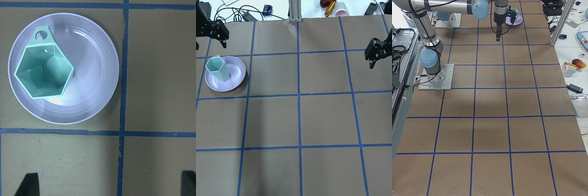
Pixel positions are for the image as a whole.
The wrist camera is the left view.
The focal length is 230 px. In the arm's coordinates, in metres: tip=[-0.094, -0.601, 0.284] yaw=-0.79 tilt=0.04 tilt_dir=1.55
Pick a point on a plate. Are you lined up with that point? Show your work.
Plate: pixel (94, 77)
Where the gripper would land: (100, 111)
Gap right in the picture ≈ -0.011 m
Gap up in the picture ≈ 0.064 m
Picture right, in the arm's axes = (cos(yaw), sin(yaw)) = (cos(-0.79), sin(-0.79)) = (0.704, -0.710)
Picture up, in the arm's axes = (-sin(yaw), cos(yaw)) = (0.710, 0.704)
Move = gap right × picture right + gap up × picture up = -0.011 × (0.704, -0.710) + 0.064 × (0.710, 0.704) = (0.038, 0.053) m
New position = tip + move = (-0.094, -0.601) + (0.038, 0.053) = (-0.056, -0.548) m
Length of the move = √(0.038² + 0.053²) = 0.065 m
Lined up (within 0.02 m)? 0.065 ≥ 0.02, so no
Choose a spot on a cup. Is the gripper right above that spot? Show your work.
Cup: pixel (43, 70)
Where the gripper would land: (100, 111)
Gap right in the picture ≈ -0.108 m
Gap up in the picture ≈ 0.079 m
Picture right, in the arm's axes = (cos(yaw), sin(yaw)) = (cos(-0.79), sin(-0.79)) = (0.704, -0.710)
Picture up, in the arm's axes = (-sin(yaw), cos(yaw)) = (0.710, 0.704)
Move = gap right × picture right + gap up × picture up = -0.108 × (0.704, -0.710) + 0.079 × (0.710, 0.704) = (-0.020, 0.132) m
New position = tip + move = (-0.094, -0.601) + (-0.020, 0.132) = (-0.114, -0.469) m
Length of the move = √((-0.020)² + 0.132²) = 0.134 m
Lined up (within 0.02 m)? 0.134 ≥ 0.02, so no
